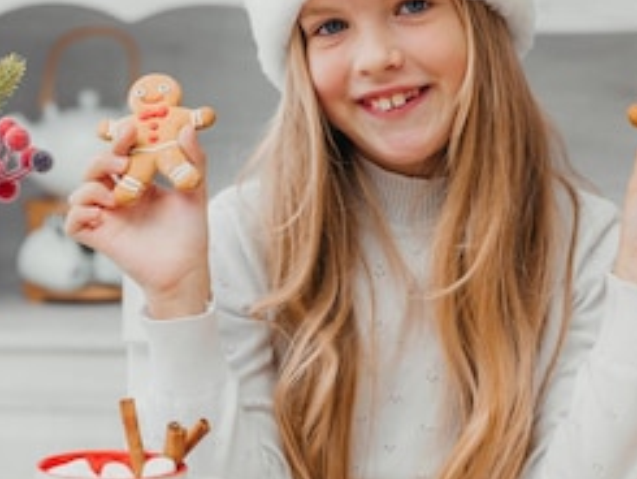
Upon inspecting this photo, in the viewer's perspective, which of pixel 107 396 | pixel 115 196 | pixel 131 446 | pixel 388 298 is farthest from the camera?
pixel 107 396

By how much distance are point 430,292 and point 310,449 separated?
0.18m

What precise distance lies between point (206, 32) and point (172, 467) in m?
2.05

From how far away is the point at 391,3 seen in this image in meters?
1.87

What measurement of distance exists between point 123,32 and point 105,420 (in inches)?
26.5

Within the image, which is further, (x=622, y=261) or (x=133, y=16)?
(x=133, y=16)

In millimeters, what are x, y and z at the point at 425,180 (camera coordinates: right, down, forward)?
(96, -53, 1908)

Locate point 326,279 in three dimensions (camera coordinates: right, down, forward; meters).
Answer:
(0.01, 0.04, 1.85)

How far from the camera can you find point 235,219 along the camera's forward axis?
1871mm

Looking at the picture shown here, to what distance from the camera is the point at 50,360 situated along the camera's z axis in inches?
115

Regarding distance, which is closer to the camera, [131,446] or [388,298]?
[131,446]

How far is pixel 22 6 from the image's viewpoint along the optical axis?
119 inches

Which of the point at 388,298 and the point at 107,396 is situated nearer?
the point at 388,298

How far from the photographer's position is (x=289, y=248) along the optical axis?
184 centimetres

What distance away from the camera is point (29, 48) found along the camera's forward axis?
3.31 m

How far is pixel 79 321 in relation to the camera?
300cm

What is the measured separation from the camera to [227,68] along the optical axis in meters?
3.35

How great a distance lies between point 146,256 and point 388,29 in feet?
1.14

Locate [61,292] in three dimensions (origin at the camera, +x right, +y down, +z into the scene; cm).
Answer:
(-37, 8, 309)

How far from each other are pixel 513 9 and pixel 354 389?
0.38 metres

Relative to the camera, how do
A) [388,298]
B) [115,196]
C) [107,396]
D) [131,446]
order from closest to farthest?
1. [131,446]
2. [115,196]
3. [388,298]
4. [107,396]

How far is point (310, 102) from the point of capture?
1.84 metres

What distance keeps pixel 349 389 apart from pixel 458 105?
26cm
